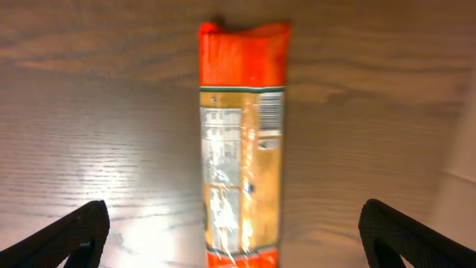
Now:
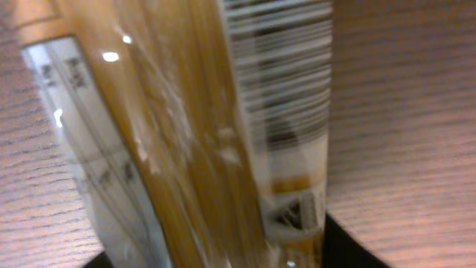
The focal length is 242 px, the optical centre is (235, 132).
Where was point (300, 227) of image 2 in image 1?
moved
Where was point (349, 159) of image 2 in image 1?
[286, 156]
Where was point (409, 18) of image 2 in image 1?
[304, 118]
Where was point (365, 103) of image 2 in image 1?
[292, 138]
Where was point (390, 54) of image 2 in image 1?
[299, 126]
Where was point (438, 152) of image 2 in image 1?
[311, 158]
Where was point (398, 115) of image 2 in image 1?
[301, 144]
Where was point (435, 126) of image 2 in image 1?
[310, 150]
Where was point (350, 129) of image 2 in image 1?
[287, 145]
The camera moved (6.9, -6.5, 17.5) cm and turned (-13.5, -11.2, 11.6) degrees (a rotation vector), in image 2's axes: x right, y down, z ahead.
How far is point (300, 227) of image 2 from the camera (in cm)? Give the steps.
In image 1: it moved, so can't triangulate
Depth ~ 6.6 cm
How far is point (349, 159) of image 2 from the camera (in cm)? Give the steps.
In image 1: (286, 156)
Lens distortion: small
With the camera's turn undone = (286, 156) rotated by (13.5, 11.2, -11.6) degrees = (337, 82)
Parallax in y = 82 - 159 = -77 px
Pixels from centre = 82 - 132 = -50 px
Depth = (focal length * move down - pixels from centre * move ahead) / parallax = (242 * (-6.5) - (-50) * 17.5) / (-77) = (-1573 - (-875)) / (-77) = -698 / (-77) = 9.1 cm
